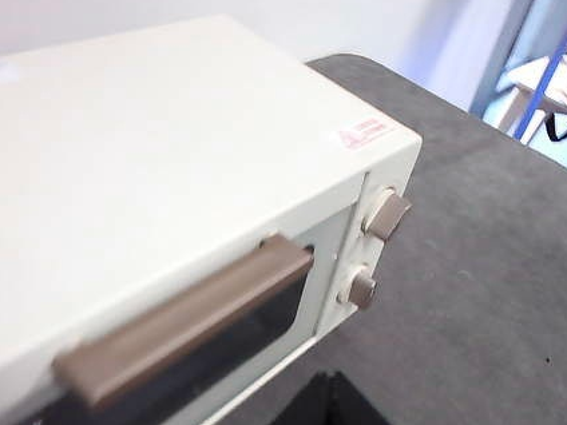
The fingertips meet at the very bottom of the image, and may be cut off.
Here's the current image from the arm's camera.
### How far is it from the fingertips to the beige handle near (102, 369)?
[A] 421 millimeters
[B] 694 millimeters
[C] 154 millimeters
[D] 255 millimeters
C

